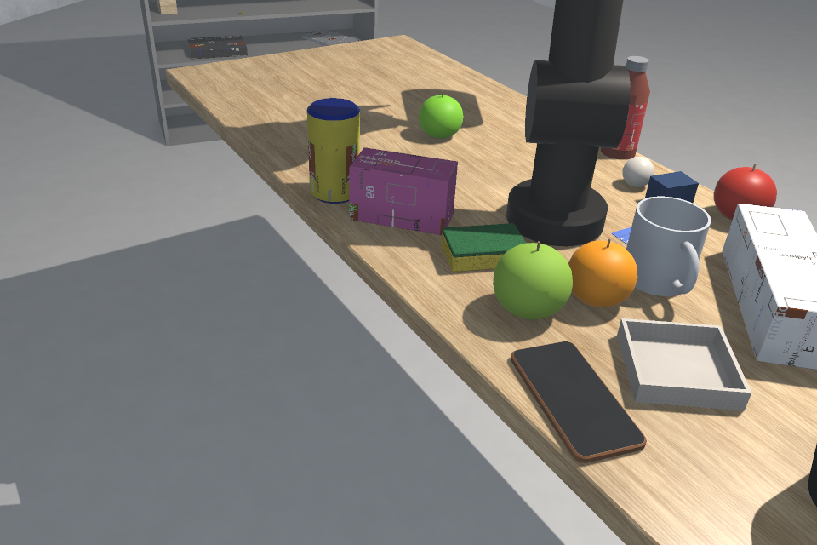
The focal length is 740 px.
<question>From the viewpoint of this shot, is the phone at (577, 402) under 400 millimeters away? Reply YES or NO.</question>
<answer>NO.</answer>
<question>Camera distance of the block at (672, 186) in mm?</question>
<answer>967</answer>
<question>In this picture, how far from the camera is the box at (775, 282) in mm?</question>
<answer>731</answer>
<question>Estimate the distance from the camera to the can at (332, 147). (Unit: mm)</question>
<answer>916</answer>
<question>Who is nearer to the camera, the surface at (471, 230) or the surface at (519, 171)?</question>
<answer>surface at (471, 230)</answer>
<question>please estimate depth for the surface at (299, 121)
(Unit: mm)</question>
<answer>1184</answer>
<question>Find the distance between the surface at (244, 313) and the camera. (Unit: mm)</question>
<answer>1754</answer>
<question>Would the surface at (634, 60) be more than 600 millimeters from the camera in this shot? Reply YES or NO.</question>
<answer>YES.</answer>
